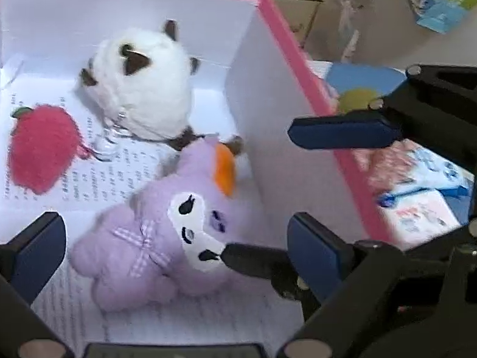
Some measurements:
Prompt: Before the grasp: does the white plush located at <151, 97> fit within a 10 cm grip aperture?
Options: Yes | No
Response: Yes

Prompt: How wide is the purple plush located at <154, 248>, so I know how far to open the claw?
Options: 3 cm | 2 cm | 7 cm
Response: 7 cm

